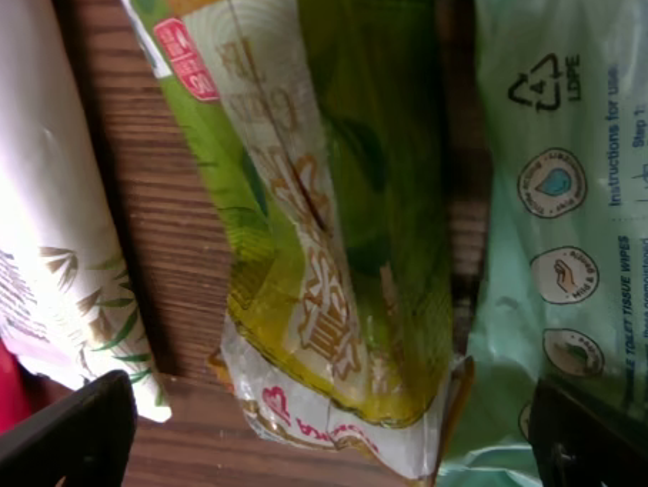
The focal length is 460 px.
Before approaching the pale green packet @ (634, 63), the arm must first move 0.048 meters right and 0.065 meters up.
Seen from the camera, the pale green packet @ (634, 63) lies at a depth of 0.071 meters.
